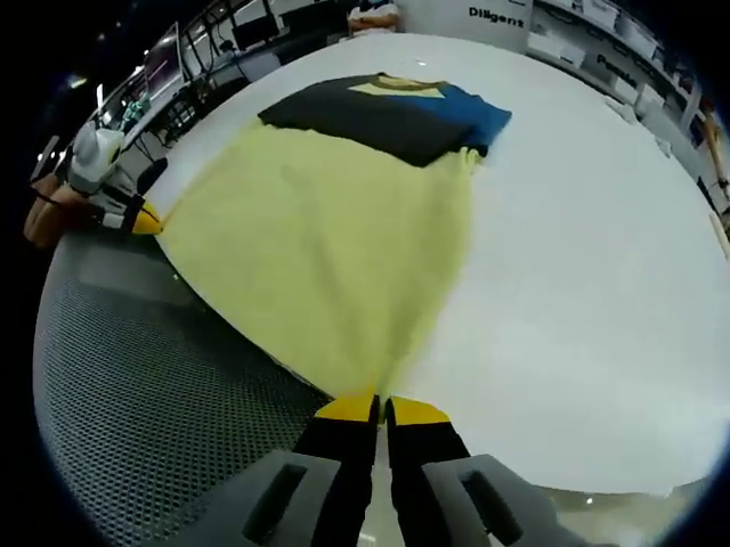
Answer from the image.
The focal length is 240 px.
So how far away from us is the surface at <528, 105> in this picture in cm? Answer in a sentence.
The surface at <528, 105> is at a depth of 25.4 centimetres.
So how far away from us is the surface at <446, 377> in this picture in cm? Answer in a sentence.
The surface at <446, 377> is at a depth of 13.1 centimetres.
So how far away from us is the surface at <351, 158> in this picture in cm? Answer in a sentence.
The surface at <351, 158> is at a depth of 21.1 centimetres.
